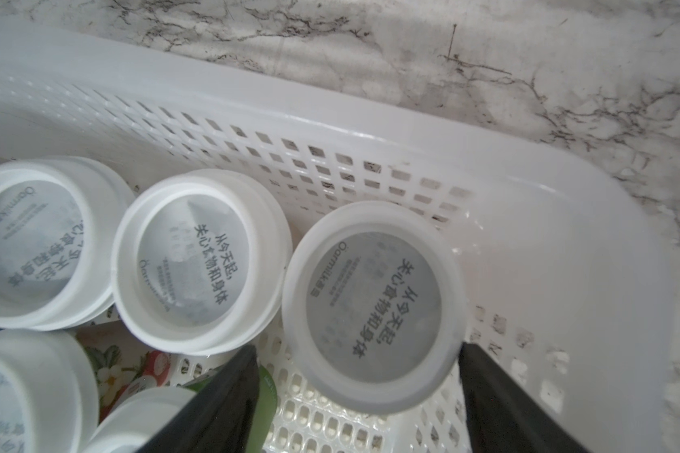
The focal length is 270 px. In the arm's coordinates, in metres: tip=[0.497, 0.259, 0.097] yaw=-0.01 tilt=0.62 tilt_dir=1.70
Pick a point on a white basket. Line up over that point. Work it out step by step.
White basket: at (219, 113)
Going straight down, the gripper lands at: (365, 312)
Error right in the image ≈ -0.045 m
Error up in the image ≈ 0.078 m
Image right, in the arm's axes = (cos(yaw), sin(yaw)) = (cos(-0.01), sin(-0.01)) = (1.000, -0.010)
Image up, in the arm's axes = (-sin(yaw), cos(yaw)) = (0.010, 1.000)
Move = error right * image right + error up * image up = -0.045 * (1.000, -0.010) + 0.078 * (0.010, 1.000) = (-0.044, 0.078) m
Goal = tip + move = (0.497, 0.259) + (-0.044, 0.078) = (0.453, 0.337) m
Distance to move = sqrt((-0.044)^2 + 0.078^2) = 0.090 m
Lined up before moving (within 0.02 m)? 0.090 >= 0.02, so no
